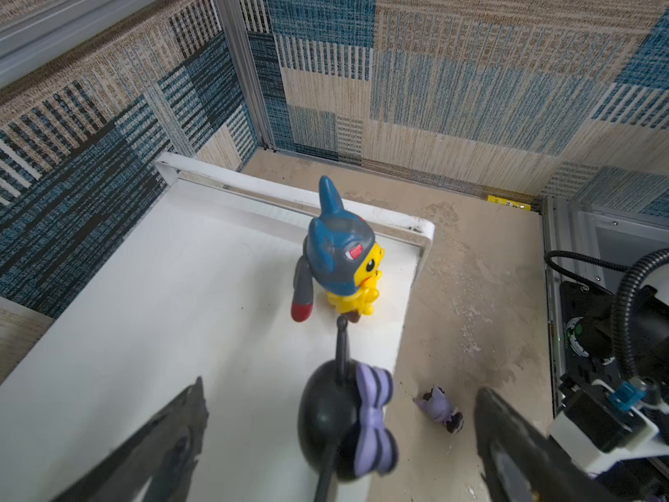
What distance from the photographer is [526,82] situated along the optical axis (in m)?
0.473

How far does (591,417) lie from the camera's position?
195 mm

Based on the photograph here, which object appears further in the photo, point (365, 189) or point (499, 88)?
point (365, 189)

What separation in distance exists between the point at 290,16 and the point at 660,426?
2.343 feet

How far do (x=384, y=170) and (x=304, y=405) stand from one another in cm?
70.3

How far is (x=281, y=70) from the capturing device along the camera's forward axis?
63.0 cm

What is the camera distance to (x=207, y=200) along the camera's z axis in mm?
217

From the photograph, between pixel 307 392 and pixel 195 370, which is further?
pixel 195 370

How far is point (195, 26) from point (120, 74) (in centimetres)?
18.1

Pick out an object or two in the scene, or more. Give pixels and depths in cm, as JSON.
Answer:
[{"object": "black-purple eared toy", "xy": [329, 426], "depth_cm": 9.4}, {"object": "yellow blue-hooded toy", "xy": [343, 265], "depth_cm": 12.3}]

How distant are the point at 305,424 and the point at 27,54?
0.432m

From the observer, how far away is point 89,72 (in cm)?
38.7

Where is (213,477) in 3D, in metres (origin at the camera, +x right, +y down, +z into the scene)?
(-0.055, 0.096, 0.132)

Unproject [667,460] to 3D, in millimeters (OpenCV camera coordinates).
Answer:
(254, 149, 214)

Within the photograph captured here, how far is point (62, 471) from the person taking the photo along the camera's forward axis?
136 millimetres

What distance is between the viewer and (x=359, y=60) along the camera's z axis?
21.65 inches

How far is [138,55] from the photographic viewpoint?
44.0cm

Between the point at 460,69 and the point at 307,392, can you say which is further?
the point at 460,69
